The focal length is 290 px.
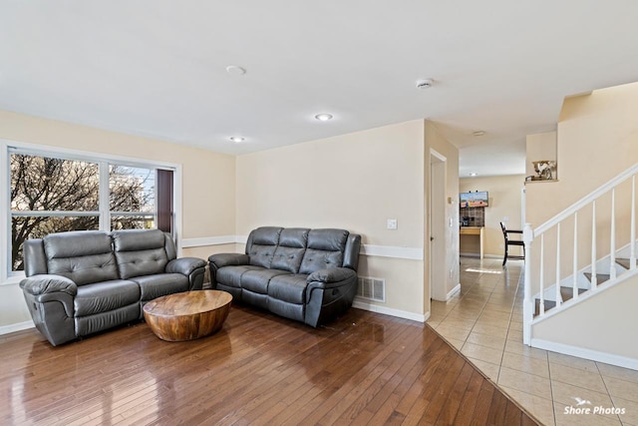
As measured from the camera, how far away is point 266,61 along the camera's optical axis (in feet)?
7.00

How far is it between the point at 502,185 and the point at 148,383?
30.0 feet

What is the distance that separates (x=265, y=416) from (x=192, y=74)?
2.57m

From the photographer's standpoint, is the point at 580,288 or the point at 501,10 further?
the point at 580,288

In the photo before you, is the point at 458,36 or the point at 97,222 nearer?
the point at 458,36

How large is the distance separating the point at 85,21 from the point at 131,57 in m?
0.38

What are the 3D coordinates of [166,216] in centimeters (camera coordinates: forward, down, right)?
(460, 6, -243)

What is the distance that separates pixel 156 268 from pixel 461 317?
13.2 feet

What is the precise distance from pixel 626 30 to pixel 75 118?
16.5 feet

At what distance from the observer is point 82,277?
3299 mm

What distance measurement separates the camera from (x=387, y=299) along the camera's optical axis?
370cm

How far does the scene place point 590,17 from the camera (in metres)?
1.66

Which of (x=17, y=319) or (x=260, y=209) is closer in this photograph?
(x=17, y=319)

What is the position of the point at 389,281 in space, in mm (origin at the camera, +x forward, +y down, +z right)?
(3686, 881, 900)

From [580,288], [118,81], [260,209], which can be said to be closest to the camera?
[118,81]

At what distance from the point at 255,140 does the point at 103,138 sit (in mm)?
2001

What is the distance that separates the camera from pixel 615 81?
243 centimetres

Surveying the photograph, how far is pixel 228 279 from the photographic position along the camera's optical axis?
4020mm

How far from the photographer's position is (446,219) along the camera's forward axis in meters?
4.21

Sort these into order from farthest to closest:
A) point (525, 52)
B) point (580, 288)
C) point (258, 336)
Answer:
point (580, 288) > point (258, 336) > point (525, 52)

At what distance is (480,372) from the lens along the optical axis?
232 centimetres

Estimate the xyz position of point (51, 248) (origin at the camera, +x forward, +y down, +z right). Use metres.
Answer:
(3.23, 0.40, -3.01)

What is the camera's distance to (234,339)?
2.95 meters
